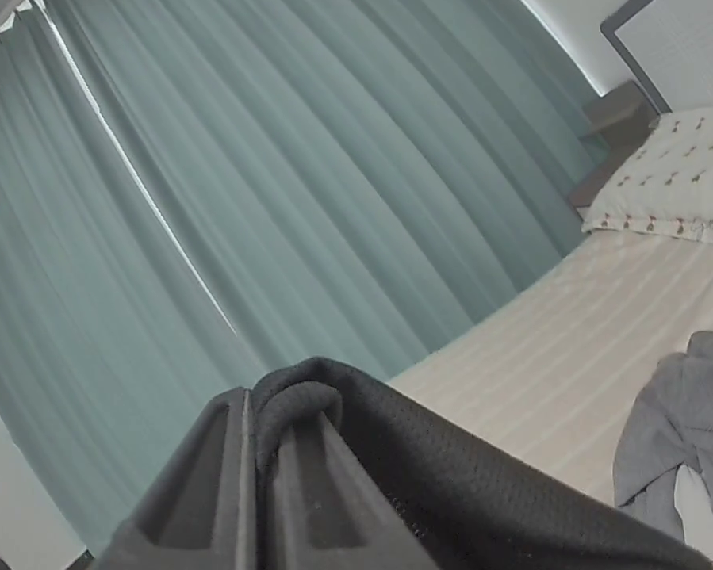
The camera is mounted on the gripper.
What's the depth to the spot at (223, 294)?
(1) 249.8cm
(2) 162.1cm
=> 2
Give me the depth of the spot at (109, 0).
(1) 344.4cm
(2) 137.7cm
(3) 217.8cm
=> 2
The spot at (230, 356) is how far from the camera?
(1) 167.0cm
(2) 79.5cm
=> 1
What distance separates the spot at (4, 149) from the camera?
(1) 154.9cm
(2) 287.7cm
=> 1
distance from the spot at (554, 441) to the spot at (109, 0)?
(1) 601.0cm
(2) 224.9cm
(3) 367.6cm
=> 2
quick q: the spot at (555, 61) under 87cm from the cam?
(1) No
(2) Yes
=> 1
